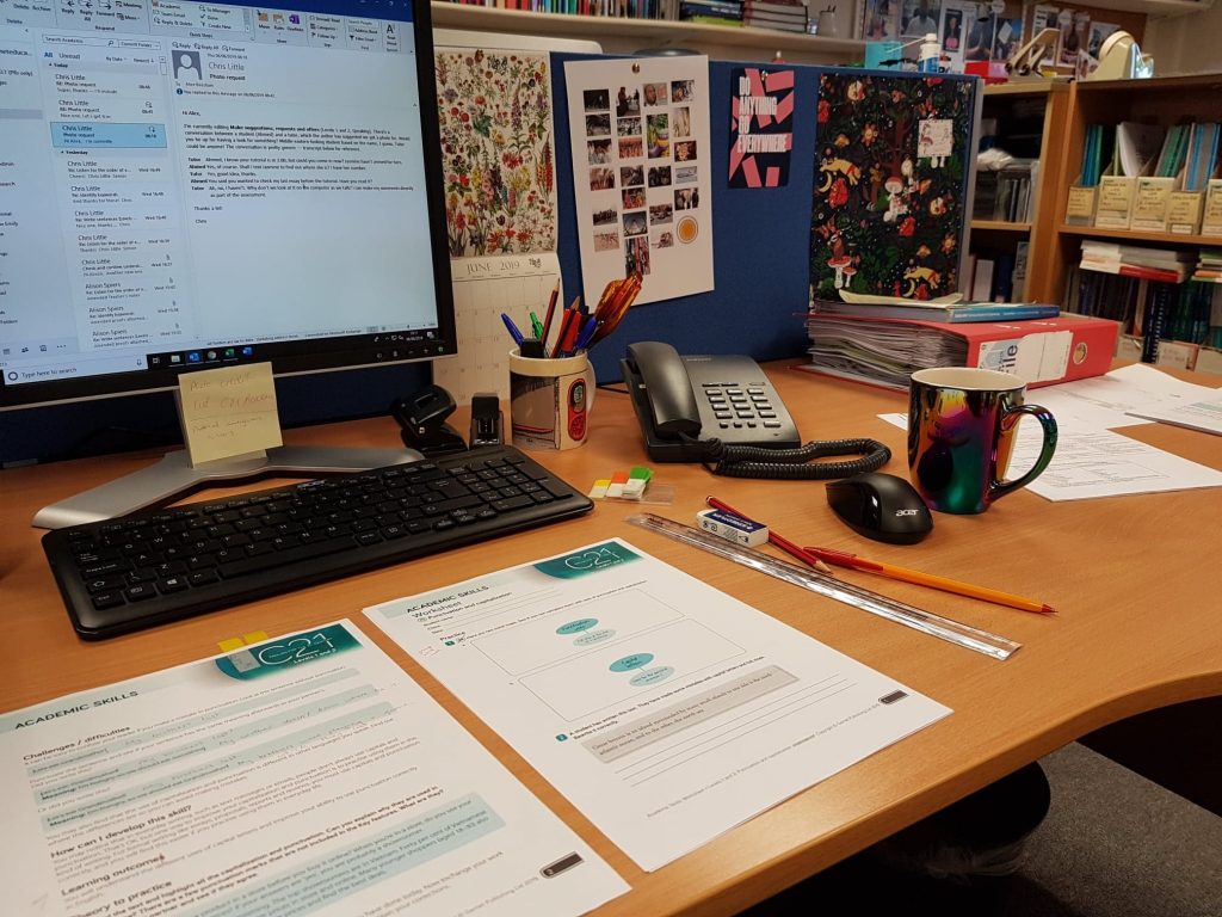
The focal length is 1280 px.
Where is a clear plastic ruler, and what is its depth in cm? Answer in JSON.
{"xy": [832, 586], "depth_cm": 81.6}
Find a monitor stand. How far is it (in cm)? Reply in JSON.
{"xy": [209, 472], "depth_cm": 96.9}
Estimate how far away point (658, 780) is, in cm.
63.8
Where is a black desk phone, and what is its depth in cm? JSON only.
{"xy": [727, 417], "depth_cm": 108.8}
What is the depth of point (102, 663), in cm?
72.5
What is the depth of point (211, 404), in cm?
94.6
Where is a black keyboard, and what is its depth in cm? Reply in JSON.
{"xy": [292, 539], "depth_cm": 83.8}
